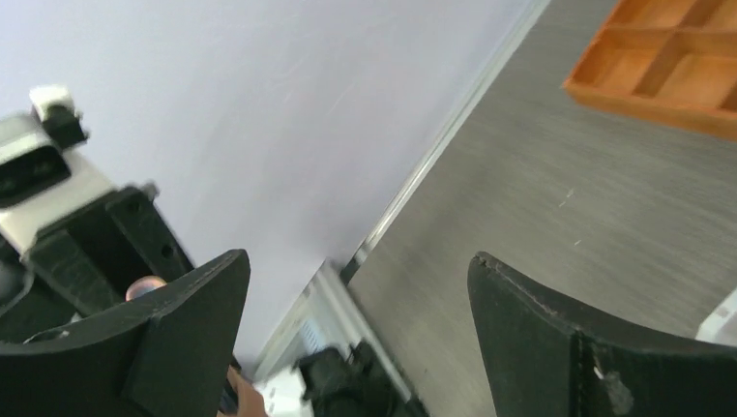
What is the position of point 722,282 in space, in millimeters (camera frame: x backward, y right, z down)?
(-382, 323, 67)

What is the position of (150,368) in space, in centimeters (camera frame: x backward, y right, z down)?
(-8.1, -4.3, 3.1)

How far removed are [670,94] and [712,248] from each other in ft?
0.610

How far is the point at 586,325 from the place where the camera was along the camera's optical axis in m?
0.079

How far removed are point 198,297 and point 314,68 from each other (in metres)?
0.604

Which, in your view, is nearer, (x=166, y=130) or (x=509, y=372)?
(x=509, y=372)

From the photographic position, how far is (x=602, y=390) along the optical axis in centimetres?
6.6

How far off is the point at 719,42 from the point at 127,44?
68.9cm

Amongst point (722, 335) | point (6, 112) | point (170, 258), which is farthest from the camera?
point (6, 112)

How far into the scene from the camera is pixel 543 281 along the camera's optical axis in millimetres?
505

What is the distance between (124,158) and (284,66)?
0.889 ft

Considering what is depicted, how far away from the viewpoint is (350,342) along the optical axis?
0.698 m

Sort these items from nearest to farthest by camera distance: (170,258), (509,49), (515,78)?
1. (170,258)
2. (515,78)
3. (509,49)

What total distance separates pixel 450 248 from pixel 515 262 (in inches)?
4.33

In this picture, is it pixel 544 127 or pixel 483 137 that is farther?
pixel 483 137

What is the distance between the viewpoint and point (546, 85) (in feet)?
2.006

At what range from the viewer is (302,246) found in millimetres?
805

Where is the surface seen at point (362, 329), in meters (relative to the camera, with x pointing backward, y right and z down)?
(-0.690, -0.010, 0.199)

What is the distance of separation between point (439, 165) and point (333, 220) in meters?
0.231

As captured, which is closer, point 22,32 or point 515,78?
point 22,32

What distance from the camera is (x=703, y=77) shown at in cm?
45.6

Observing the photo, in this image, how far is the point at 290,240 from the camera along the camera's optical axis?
787mm

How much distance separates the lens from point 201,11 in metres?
0.554
